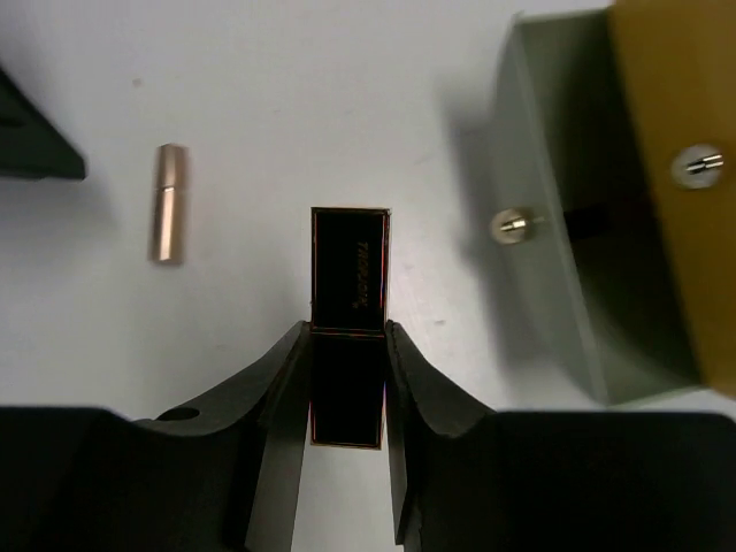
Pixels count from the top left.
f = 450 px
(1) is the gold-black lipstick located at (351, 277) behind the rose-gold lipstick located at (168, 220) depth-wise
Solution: Nope.
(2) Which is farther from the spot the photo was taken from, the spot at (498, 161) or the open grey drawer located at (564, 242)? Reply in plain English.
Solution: It would be the spot at (498, 161).
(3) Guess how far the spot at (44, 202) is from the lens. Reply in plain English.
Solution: About 30.6 centimeters.
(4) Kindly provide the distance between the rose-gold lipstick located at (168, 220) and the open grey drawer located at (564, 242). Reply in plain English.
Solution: Close to 24.2 centimeters.
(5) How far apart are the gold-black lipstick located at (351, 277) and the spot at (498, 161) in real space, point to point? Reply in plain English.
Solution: Just about 20.4 centimeters.
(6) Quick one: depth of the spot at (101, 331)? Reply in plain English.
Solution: Maybe 29.9 centimeters.
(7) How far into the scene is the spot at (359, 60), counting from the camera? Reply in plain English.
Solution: Close to 33.6 centimeters.
